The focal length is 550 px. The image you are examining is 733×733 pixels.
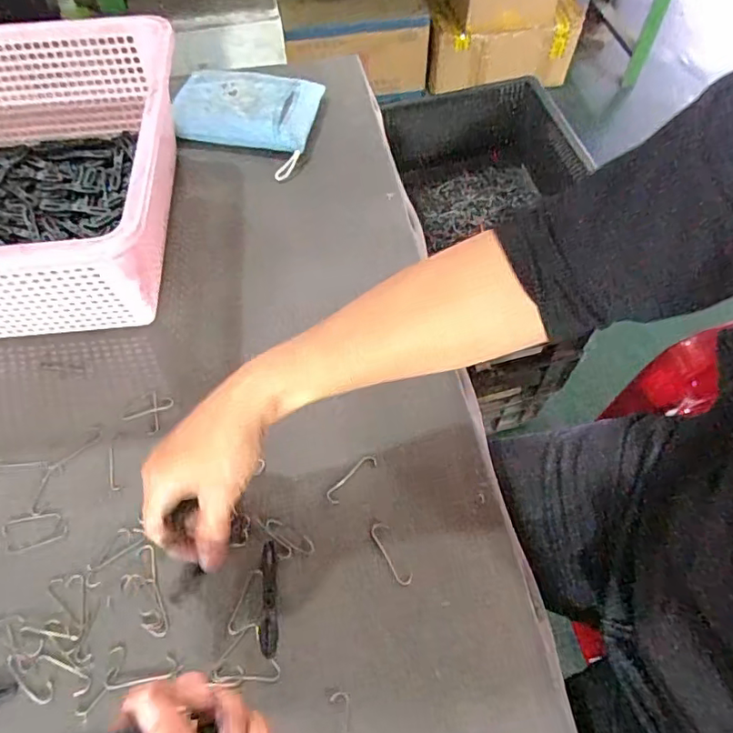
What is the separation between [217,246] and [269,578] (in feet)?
1.04

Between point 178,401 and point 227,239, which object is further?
point 227,239

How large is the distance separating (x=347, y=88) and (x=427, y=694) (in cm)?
65.1

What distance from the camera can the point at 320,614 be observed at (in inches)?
14.20

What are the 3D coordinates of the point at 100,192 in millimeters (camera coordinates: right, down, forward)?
(-267, -175, 554)

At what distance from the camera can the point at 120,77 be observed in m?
0.56

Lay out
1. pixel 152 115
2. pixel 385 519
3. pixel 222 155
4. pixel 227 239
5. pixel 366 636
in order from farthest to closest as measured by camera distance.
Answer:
pixel 222 155 > pixel 227 239 > pixel 152 115 > pixel 385 519 > pixel 366 636

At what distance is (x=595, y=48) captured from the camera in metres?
1.97

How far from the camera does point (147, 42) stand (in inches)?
21.13

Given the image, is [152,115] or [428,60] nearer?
[152,115]

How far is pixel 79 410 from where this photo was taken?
44.2 centimetres

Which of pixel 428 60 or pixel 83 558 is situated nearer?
pixel 83 558

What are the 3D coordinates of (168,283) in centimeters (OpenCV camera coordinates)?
(-18.5, -7.8, 51.4)

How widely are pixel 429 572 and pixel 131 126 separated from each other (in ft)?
1.79

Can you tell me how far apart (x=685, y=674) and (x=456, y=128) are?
71.5 cm

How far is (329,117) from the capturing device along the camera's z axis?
65.7 cm

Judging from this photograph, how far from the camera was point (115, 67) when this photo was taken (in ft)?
1.81

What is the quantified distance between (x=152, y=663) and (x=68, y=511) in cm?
12.7

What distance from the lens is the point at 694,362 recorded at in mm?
509

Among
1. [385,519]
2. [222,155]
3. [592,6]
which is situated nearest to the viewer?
[385,519]

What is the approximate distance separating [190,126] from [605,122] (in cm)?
188.9

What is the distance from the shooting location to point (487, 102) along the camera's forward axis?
2.615ft

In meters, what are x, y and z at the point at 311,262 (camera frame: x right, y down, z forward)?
(-0.054, -0.102, 0.537)
